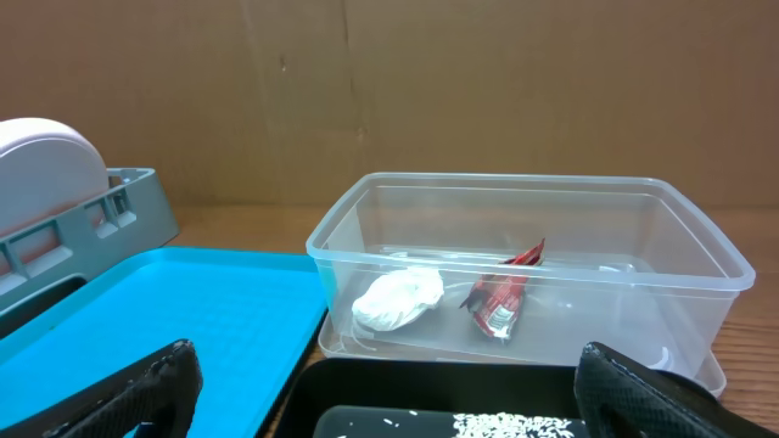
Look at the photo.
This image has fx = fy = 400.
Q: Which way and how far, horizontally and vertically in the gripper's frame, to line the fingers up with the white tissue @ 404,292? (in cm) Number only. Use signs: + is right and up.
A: +1.5, -14.1
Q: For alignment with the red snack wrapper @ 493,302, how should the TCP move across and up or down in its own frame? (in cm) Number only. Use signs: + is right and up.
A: +8.1, -11.3
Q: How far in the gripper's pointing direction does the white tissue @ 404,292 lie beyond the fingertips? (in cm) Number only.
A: 22.8
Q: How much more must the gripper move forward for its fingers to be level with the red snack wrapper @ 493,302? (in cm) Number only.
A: 17.7
